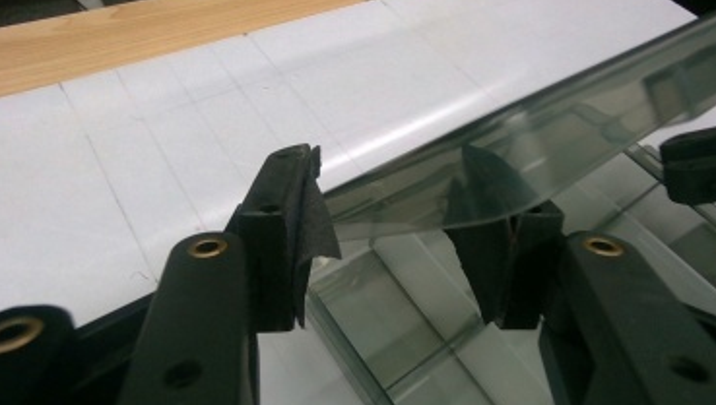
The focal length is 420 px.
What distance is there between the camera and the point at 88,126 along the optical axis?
0.787 feet

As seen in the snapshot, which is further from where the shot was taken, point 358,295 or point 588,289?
point 358,295

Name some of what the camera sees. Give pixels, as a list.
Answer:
- tilted lid [569, 128]

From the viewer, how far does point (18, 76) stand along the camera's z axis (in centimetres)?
25.7

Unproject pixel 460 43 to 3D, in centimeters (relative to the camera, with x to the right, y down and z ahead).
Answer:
(8.1, -12.6, 33.3)

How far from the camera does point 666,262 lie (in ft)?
0.605

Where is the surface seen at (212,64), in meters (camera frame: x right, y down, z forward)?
(-0.097, -0.092, 0.283)

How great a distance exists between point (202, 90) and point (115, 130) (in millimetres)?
57

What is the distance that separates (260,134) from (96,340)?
19.6cm

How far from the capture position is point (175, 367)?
54 mm

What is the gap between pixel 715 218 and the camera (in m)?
0.208

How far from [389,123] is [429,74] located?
2.46 inches

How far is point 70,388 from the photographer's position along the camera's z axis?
0.062 metres

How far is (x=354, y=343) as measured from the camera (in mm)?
188

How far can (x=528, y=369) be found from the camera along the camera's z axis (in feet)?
0.508

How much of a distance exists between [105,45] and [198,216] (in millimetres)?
166

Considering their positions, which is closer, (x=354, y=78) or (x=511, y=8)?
(x=354, y=78)

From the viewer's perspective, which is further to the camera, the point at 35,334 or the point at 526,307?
the point at 526,307
